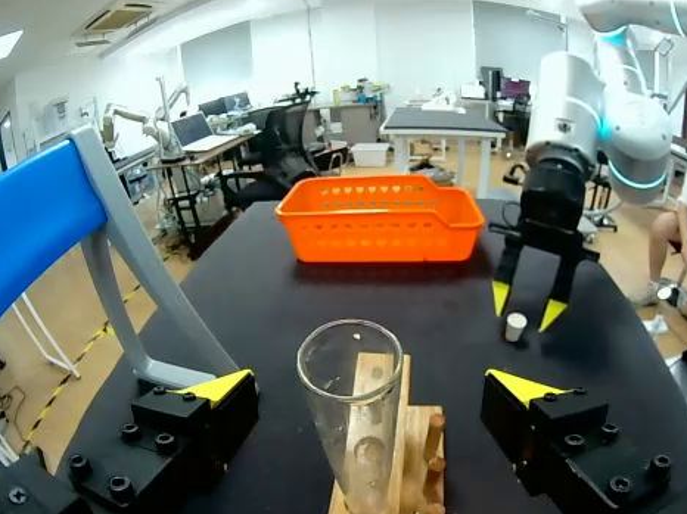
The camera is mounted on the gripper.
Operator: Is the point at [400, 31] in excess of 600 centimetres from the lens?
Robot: No
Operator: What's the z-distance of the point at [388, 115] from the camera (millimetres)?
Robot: Approximately 4614 millimetres.
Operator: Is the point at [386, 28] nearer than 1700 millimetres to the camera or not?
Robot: No
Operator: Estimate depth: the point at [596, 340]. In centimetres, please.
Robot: That's 27.0 centimetres.
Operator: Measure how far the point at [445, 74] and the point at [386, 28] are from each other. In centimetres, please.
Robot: Looks like 120.6 centimetres.
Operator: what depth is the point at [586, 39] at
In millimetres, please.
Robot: 3202 millimetres from the camera.
